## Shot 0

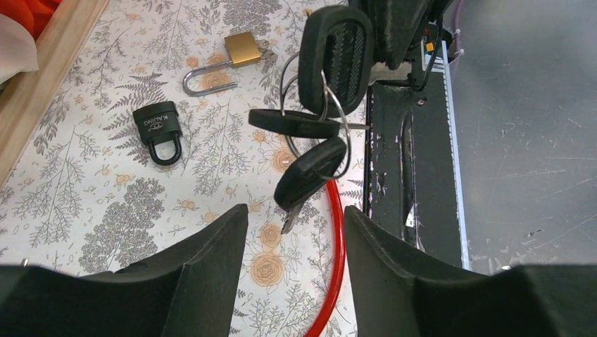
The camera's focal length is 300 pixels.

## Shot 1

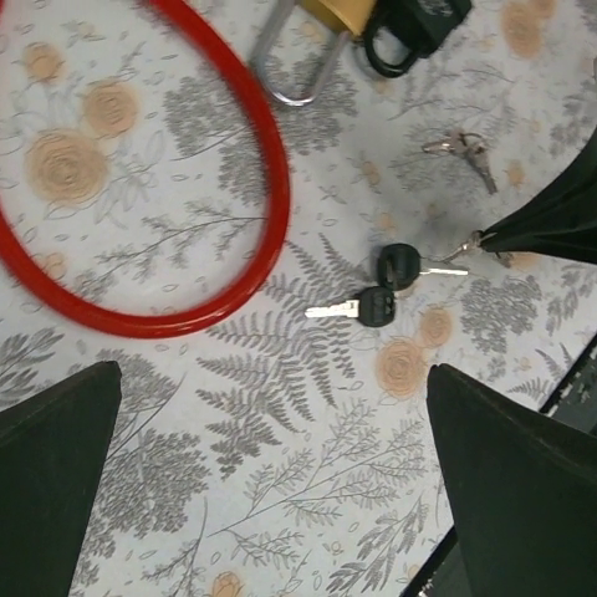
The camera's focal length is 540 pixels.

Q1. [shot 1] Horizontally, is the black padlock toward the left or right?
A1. right

